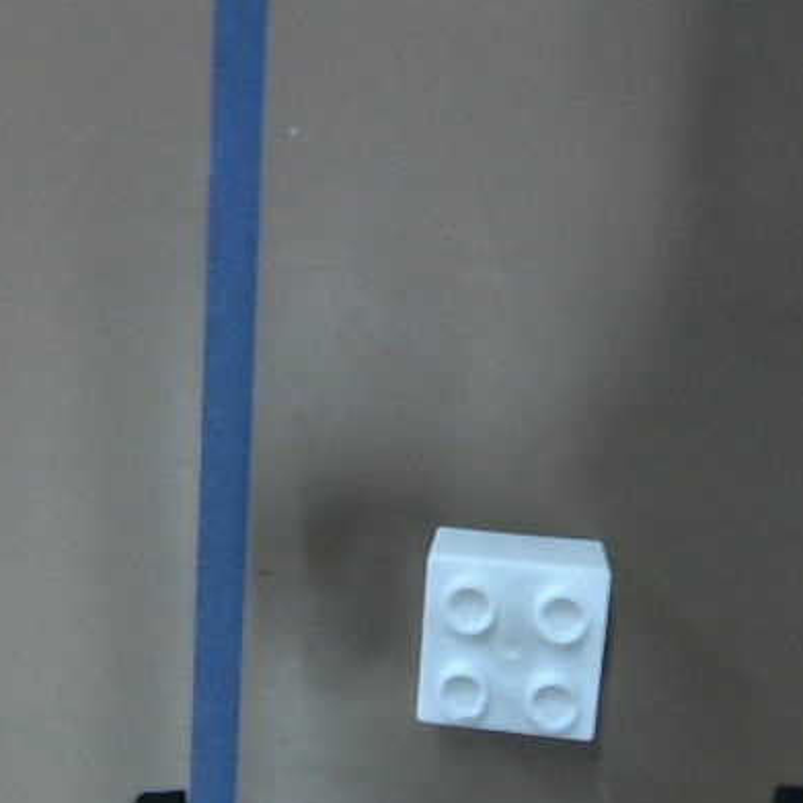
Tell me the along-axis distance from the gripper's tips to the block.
I'd say 0.012 m.
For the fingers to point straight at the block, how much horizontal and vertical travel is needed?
Correction is 0.006 m right and 0.026 m up.
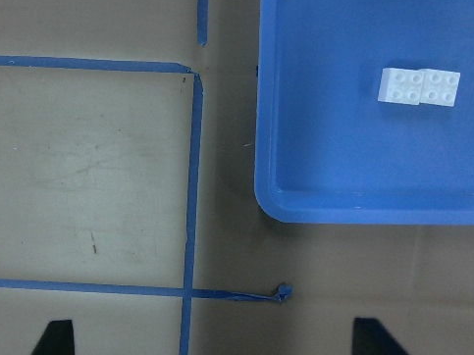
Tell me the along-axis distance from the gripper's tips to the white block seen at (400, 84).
I'd say 0.282 m.
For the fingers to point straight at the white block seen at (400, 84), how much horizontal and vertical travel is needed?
Correction is 0.193 m right and 0.098 m up.
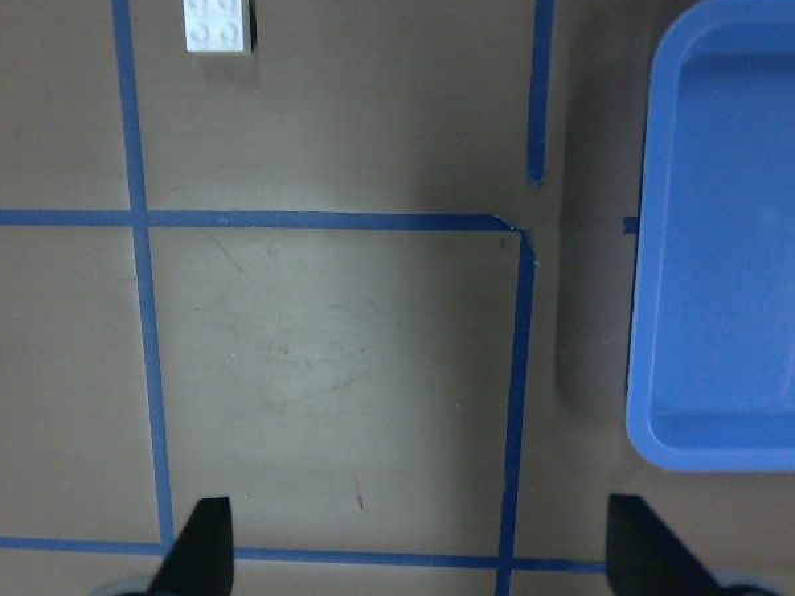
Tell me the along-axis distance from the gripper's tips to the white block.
I'd say 0.194 m.
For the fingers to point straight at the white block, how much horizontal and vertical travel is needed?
Correction is 0.100 m left and 0.182 m up.
